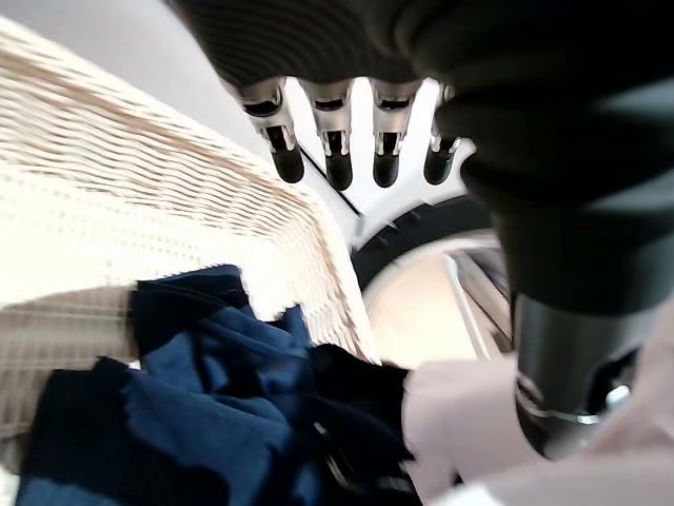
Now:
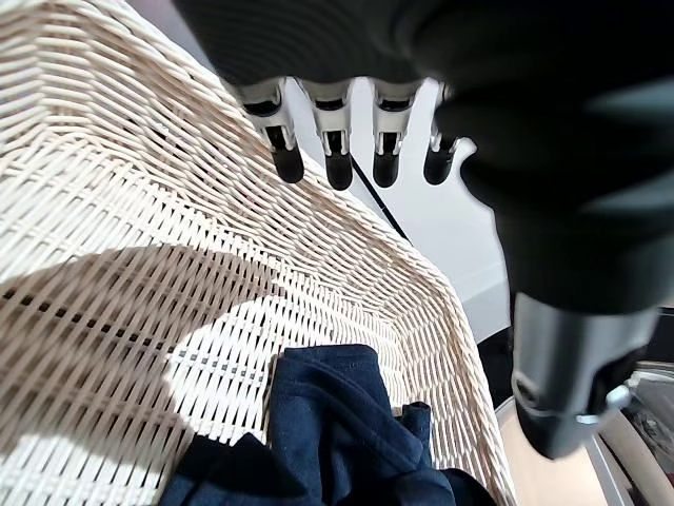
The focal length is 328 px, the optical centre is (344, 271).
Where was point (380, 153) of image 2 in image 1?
on the gripper
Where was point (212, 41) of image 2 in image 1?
on the gripper
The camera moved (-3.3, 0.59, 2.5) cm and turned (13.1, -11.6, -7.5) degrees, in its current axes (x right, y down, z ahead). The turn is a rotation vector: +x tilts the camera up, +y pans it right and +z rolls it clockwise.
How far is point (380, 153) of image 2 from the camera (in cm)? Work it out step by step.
Same point in image 1: it moves with the camera, so can't triangulate
Depth by eye ≈ 15.0 cm
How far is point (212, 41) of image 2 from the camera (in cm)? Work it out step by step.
Same point in image 1: it moves with the camera, so can't triangulate
Depth by eye ≈ 7.1 cm
